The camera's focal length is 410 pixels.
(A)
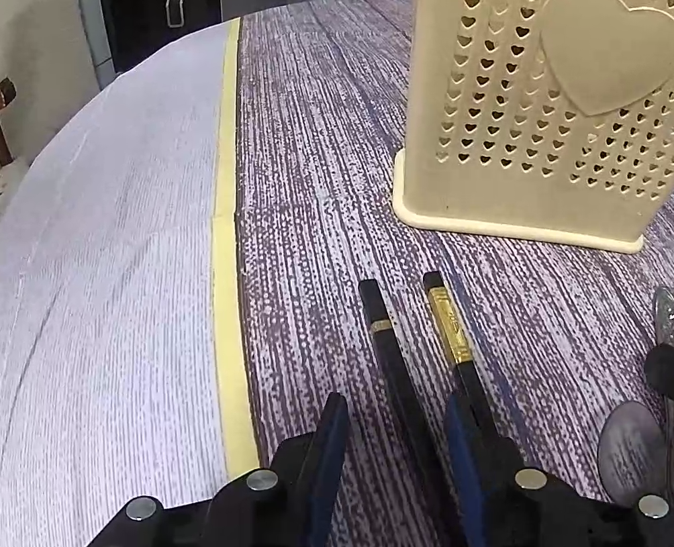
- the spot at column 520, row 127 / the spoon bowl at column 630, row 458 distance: 127 mm
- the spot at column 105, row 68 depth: 741 mm
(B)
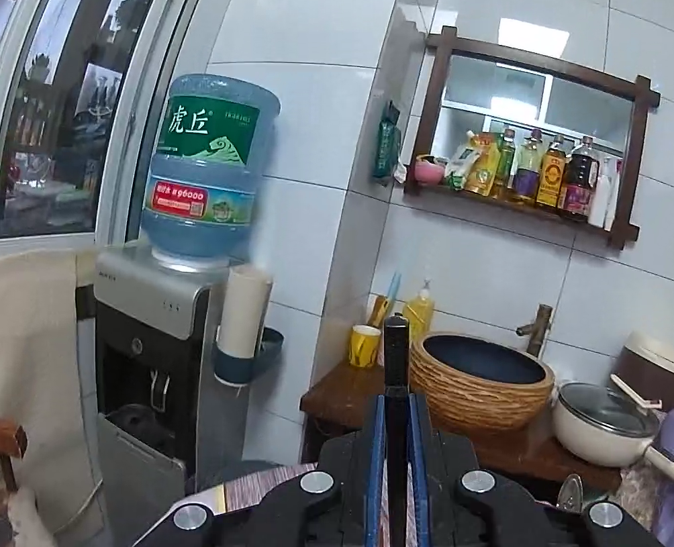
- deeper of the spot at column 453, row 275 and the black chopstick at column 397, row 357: The spot at column 453, row 275
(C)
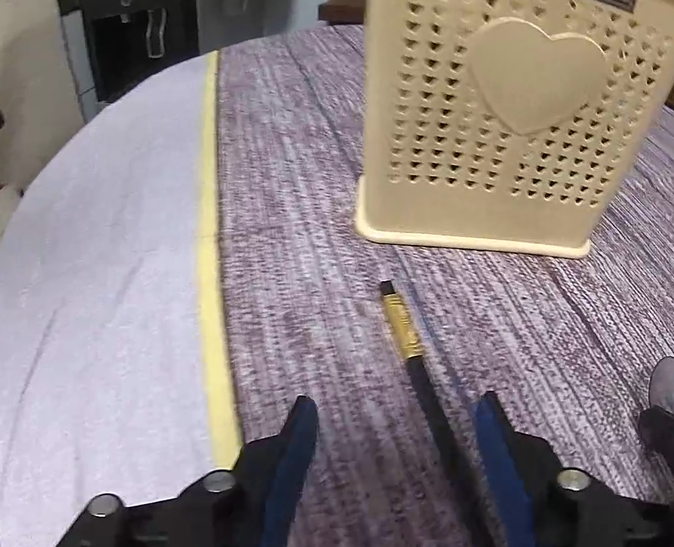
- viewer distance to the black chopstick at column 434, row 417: 139 mm
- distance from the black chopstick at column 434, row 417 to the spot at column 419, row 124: 114 mm
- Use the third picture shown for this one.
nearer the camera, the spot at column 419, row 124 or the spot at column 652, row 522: The spot at column 652, row 522
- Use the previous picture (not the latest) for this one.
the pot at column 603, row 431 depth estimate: 692 mm
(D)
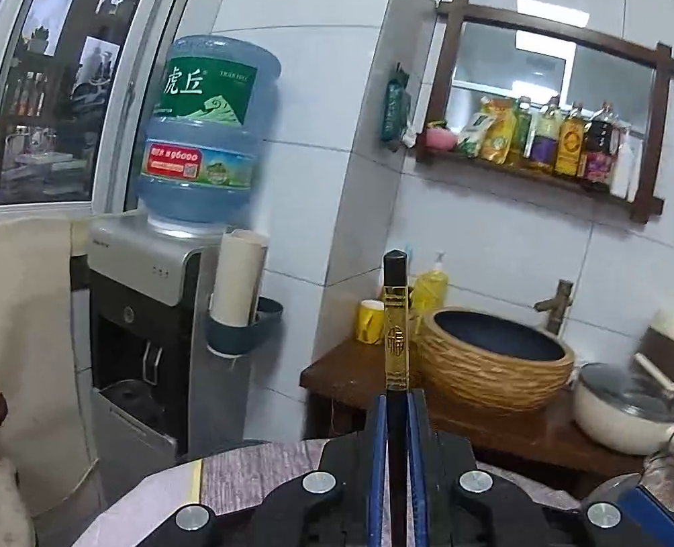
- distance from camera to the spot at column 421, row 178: 1174 mm
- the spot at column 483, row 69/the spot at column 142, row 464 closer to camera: The spot at column 142, row 464
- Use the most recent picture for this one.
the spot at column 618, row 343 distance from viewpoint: 985 mm
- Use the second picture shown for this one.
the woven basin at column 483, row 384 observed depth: 804 mm
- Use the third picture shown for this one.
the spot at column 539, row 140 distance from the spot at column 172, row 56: 758 mm
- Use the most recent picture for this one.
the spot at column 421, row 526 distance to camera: 64 mm
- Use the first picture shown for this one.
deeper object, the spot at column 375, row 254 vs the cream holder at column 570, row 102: The spot at column 375, row 254
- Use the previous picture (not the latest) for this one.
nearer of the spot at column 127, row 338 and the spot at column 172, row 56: The spot at column 127, row 338
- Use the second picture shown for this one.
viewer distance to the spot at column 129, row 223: 944 mm
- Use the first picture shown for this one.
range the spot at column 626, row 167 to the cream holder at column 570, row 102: 43 mm
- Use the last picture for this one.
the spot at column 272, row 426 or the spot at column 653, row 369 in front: The spot at column 653, row 369
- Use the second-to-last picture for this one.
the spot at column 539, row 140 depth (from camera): 151 mm
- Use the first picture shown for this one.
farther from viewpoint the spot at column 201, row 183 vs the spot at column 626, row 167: The spot at column 201, row 183
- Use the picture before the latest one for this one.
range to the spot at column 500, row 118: 147 mm
